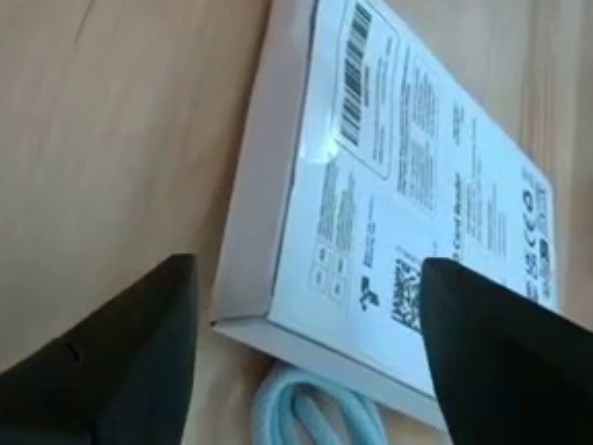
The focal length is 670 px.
(1) How much distance lies between the packet at (408, 165) and the spot at (239, 89), point to point?
(A) 2 centimeters (B) 8 centimeters (C) 4 centimeters
Solution: C
(2) How far off is the spot at (431, 106) from whoever took this picture?
(A) 31 centimeters (B) 17 centimeters
Solution: B
(3) How far is the spot at (359, 29) to the spot at (136, 260)?
(A) 7 centimeters (B) 13 centimeters
Solution: A
(4) From where this photo was taken, how far away is the packet at (408, 165)?
(A) 11 centimeters (B) 5 centimeters (C) 7 centimeters (D) 16 centimeters
Solution: D
(5) what's the real distance the spot at (519, 347) to the spot at (431, 106)
(A) 16 centimeters (B) 25 centimeters (C) 10 centimeters
Solution: C
(6) quick check: the spot at (359, 29) or the spot at (221, 283) closer to cam?
(A) the spot at (359, 29) (B) the spot at (221, 283)
Solution: B
